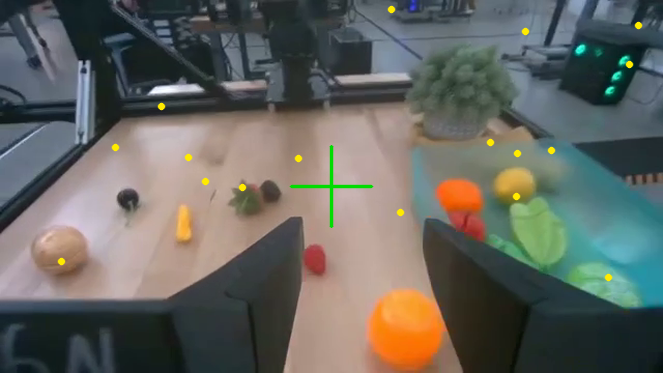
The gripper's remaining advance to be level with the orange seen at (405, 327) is 8.4 centimeters.
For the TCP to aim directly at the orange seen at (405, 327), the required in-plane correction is 4.0 centimeters to the right and 11.7 centimeters down.
